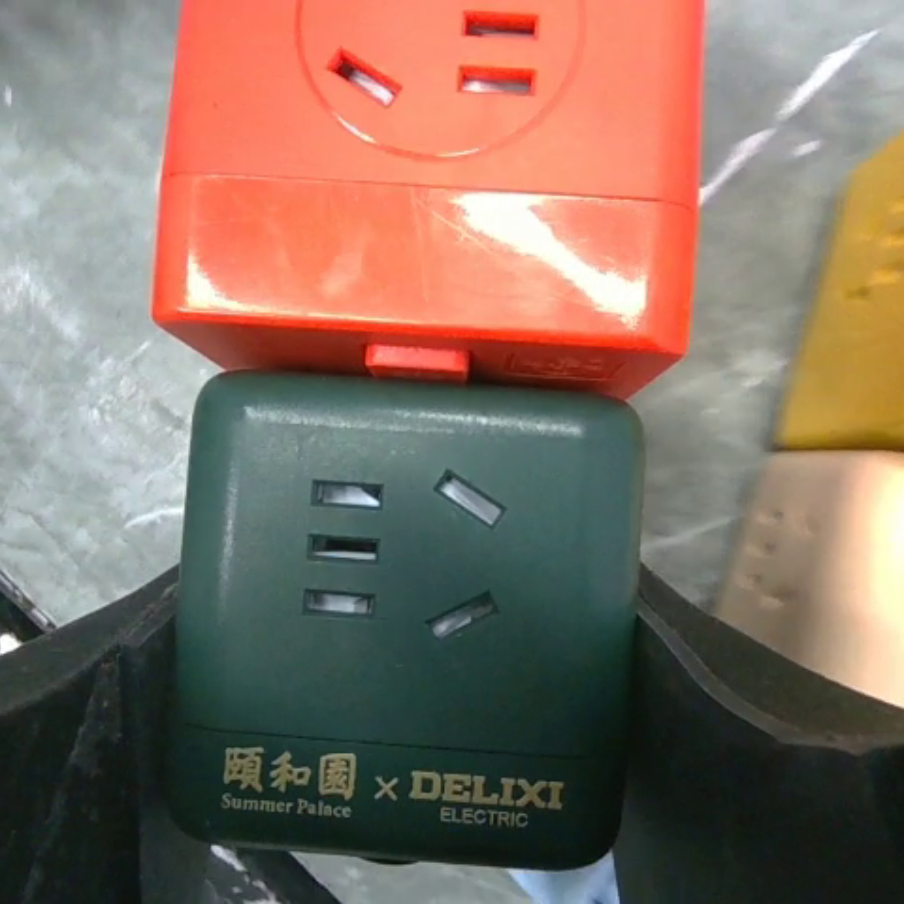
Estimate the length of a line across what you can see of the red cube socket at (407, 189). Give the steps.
Actual span ≈ 5.7 cm
Edges: (162, 180), (695, 200)
Apparent span = √((695 - 162)² + (200 - 180)²) = 533 px
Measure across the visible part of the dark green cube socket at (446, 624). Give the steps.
Actual span ≈ 5.5 cm
Edges: (177, 606), (633, 637)
Apparent span = √((633 - 177)² + (637 - 606)²) = 457 px
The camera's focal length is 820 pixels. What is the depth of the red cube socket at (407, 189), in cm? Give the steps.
Depth = focal length × actual span / apparent span = 820 × 5.7 / 533 = 8.8 cm
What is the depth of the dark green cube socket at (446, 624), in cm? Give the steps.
Depth = focal length × actual span / apparent span = 820 × 5.5 / 457 = 9.9 cm
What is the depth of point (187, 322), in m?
0.09
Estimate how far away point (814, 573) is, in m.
0.13
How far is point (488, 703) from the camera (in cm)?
9.5
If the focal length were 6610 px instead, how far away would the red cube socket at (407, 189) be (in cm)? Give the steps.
Depth = focal length × actual span / apparent span = 6610 × 5.7 / 533 = 70.7 cm
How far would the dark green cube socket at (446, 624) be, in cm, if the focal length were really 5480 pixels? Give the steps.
Depth = focal length × actual span / apparent span = 5480 × 5.5 / 457 = 66.0 cm
